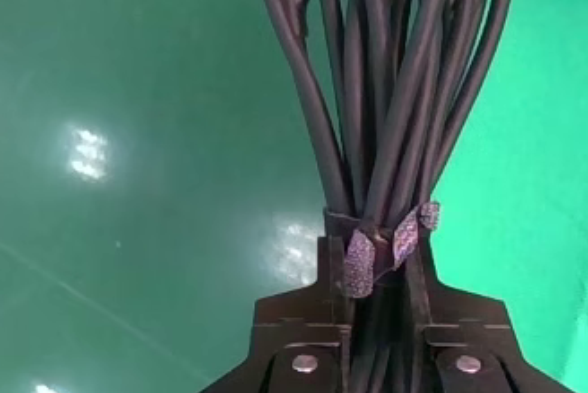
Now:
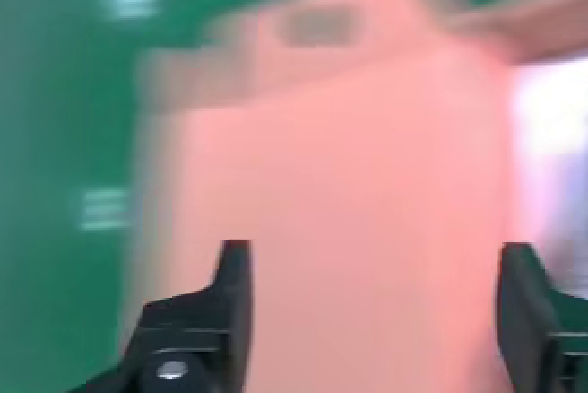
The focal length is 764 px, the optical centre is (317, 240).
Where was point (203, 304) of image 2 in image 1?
on the gripper
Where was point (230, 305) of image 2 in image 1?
on the gripper
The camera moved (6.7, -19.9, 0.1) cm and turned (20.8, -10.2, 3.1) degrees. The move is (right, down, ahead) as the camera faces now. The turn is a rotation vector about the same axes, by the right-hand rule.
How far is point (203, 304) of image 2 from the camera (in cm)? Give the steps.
Match in image 1: it moves with the camera, so can't triangulate
Depth by eye ≈ 14.0 cm
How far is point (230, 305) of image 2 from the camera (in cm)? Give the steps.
Match in image 1: it moves with the camera, so can't triangulate
Depth by eye ≈ 14.0 cm
